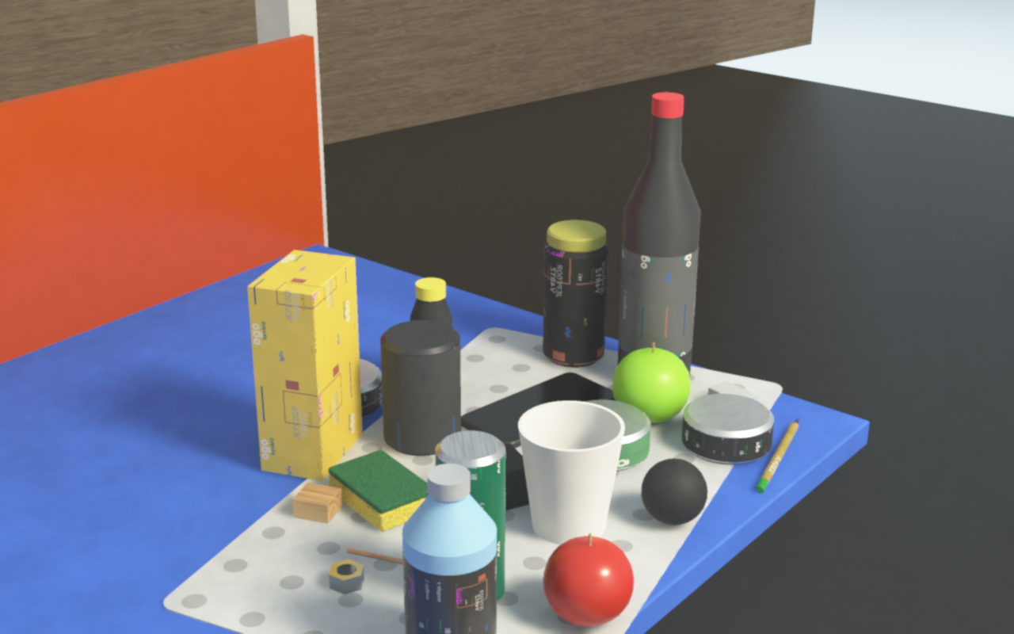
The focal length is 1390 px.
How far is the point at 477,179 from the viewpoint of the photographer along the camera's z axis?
4.702 m

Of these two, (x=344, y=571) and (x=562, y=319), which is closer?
(x=344, y=571)

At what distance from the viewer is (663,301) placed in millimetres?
1379

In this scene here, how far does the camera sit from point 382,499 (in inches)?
46.63

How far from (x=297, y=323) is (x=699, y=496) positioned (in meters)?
0.374

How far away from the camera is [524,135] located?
5.190 metres

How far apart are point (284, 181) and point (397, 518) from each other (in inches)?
26.76

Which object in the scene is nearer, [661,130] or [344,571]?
[344,571]

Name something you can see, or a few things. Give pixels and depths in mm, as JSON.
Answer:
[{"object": "nut", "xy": [346, 576], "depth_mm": 1098}]

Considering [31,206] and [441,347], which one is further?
[31,206]

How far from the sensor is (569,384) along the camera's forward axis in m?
1.422

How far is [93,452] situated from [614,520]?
1.628ft

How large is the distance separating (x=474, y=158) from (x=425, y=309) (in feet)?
11.747

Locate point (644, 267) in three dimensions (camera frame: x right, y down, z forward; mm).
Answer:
(135, -49, 1369)

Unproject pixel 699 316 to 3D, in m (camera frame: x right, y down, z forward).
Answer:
(0.507, -0.001, 3.656)

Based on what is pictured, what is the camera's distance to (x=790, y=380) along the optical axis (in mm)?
3310

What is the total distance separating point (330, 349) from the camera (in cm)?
123.8

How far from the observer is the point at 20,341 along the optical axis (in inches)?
58.95
